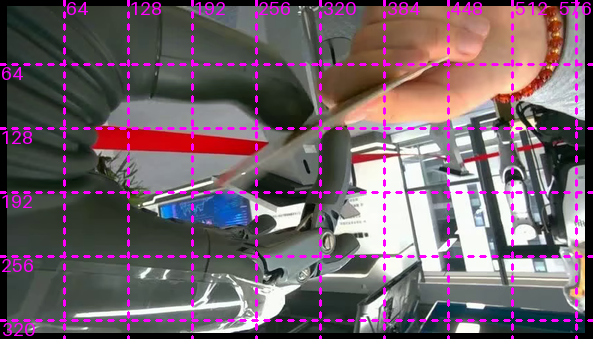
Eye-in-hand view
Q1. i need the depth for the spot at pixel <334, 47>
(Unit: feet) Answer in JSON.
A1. {"result_ft": 4.9}

